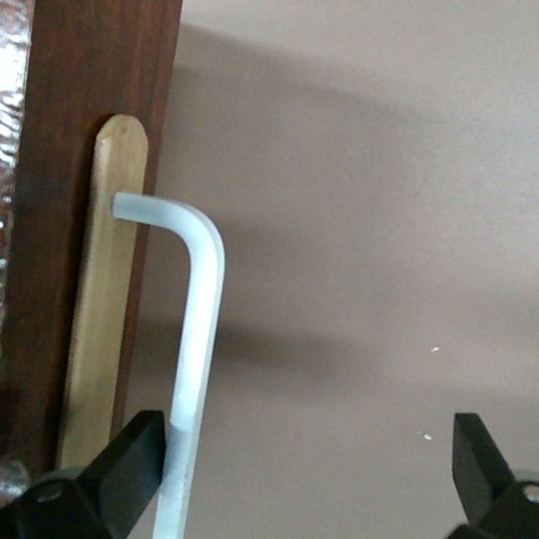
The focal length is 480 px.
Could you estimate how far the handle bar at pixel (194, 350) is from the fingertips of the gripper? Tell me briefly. Measured from the fingertips, the handle bar at pixel (194, 350) is 5.4 cm away.
